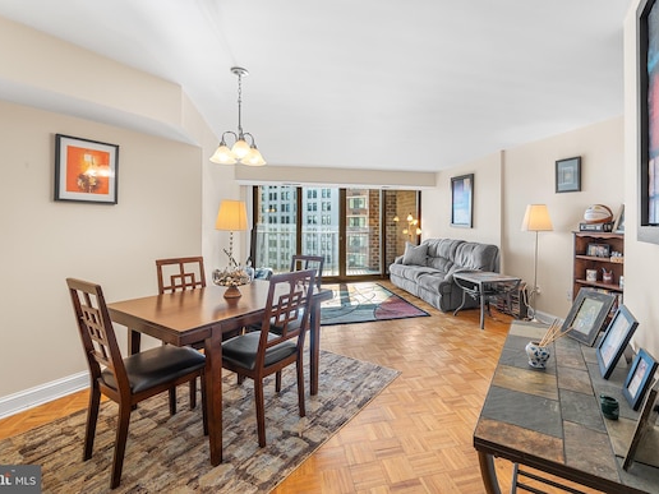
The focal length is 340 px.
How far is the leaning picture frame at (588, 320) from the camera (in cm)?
155.8
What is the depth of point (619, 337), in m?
1.218
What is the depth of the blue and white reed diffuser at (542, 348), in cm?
129.5
